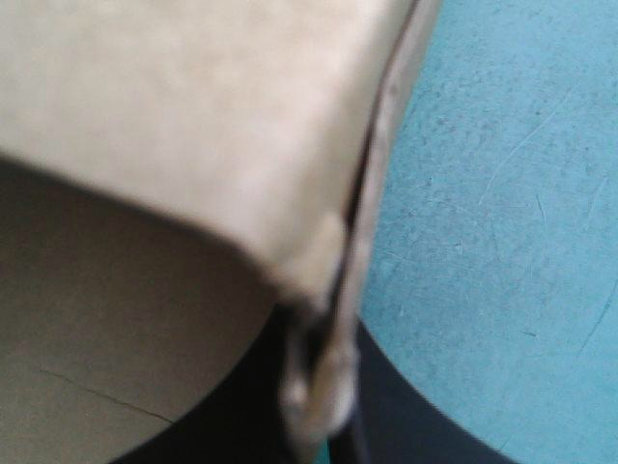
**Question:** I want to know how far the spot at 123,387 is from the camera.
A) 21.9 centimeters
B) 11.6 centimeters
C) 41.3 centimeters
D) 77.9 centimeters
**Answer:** A

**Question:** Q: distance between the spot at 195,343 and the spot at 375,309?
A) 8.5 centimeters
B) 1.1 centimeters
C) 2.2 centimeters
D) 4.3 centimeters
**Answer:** A

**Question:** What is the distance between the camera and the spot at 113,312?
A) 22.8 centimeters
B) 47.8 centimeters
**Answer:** A

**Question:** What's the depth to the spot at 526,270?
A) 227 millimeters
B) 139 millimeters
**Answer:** A

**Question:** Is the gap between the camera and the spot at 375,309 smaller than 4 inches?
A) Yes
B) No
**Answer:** B

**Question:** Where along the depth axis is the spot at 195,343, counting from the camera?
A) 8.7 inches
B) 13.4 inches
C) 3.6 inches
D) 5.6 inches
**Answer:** A

